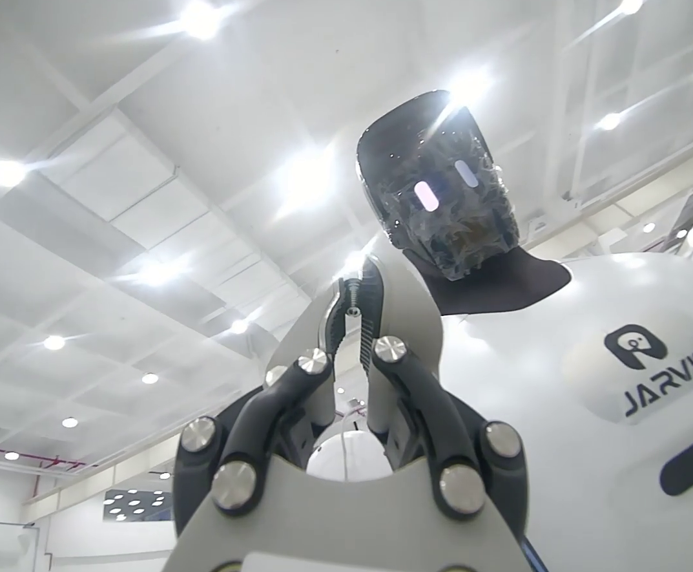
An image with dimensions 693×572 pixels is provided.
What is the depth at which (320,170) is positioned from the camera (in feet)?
11.64

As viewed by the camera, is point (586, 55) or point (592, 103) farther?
point (592, 103)

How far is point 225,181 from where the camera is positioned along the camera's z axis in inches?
135.25

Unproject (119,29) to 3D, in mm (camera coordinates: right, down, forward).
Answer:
(-1927, -2177, 2341)

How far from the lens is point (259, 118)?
10.002ft

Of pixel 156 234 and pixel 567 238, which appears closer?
pixel 156 234

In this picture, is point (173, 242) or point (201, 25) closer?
point (201, 25)

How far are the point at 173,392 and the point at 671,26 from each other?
813.4 centimetres

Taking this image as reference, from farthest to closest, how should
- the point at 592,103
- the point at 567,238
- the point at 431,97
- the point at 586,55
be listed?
1. the point at 567,238
2. the point at 592,103
3. the point at 586,55
4. the point at 431,97

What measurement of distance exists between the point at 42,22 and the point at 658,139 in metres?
6.92

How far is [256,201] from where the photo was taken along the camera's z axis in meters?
3.68

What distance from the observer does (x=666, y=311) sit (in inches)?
8.27

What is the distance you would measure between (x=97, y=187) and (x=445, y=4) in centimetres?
389.3

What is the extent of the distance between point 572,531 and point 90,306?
4864 mm

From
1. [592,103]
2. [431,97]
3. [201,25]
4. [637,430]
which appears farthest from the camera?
[592,103]

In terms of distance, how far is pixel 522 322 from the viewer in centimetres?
27.0

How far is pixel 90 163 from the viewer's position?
113.26 inches

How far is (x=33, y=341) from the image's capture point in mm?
3820

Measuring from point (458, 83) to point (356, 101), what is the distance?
3.673 ft

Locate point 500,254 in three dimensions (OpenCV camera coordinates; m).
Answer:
(0.178, -0.036, 0.347)

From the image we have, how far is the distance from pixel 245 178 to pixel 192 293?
1.77m

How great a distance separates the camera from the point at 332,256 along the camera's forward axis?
4.47 meters

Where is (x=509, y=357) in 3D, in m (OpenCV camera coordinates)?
(0.139, 0.059, 0.259)
